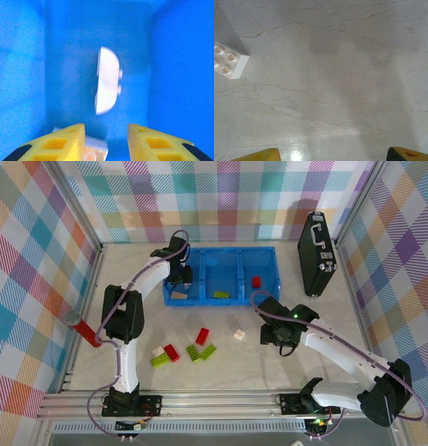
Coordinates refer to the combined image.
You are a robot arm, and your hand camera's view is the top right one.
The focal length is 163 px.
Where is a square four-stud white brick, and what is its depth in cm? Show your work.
Position in the image: (227, 60)
Endpoints: (221, 74), (232, 49)
Apparent size = sqrt((232 - 221)^2 + (74 - 49)^2) = 27 px
True size ≈ 3.1 cm
Depth = focal length * true size / apparent size = 163 * 3.1 / 27 = 18.7 cm
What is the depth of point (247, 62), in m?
0.201
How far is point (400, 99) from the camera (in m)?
0.212
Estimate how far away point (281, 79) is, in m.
0.205
